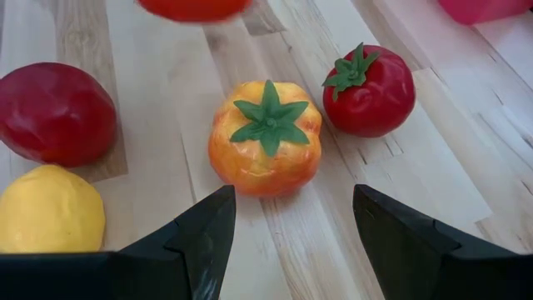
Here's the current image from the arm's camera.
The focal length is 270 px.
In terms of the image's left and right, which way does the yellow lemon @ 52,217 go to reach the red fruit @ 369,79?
right

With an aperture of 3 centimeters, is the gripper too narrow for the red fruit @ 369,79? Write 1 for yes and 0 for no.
1

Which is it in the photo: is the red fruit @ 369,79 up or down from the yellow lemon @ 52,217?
up

